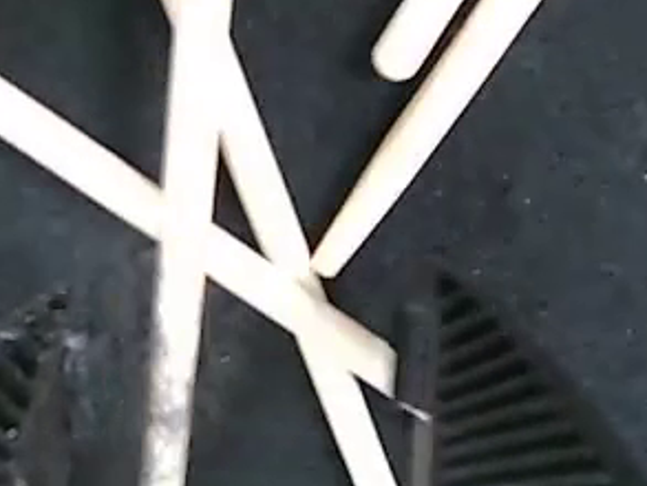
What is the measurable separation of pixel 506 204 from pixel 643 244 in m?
0.02

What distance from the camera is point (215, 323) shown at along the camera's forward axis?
0.476 ft

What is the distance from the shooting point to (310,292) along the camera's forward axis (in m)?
0.14

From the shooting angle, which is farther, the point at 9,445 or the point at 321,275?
the point at 321,275

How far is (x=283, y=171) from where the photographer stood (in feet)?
0.44

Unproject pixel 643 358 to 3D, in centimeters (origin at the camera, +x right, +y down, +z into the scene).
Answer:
(4.6, 1.7, 15.8)

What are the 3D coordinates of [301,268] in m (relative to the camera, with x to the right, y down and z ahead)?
(-0.003, 0.004, 0.142)

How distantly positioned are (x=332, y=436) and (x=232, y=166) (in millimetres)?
49

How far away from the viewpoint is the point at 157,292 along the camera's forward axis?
0.453 ft

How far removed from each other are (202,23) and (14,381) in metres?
0.05

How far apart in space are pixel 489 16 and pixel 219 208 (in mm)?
43

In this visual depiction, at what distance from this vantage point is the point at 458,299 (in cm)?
12.3

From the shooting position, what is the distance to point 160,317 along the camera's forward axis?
0.455 ft

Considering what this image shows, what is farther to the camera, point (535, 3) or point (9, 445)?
point (535, 3)

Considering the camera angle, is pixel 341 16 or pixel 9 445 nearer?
pixel 9 445

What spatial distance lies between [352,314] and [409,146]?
28mm

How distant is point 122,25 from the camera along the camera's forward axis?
12.2cm

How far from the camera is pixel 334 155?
0.14m

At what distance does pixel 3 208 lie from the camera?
13.2 centimetres

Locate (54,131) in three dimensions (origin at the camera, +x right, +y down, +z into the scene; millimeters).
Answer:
(-35, -14, 127)

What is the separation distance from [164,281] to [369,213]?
30mm
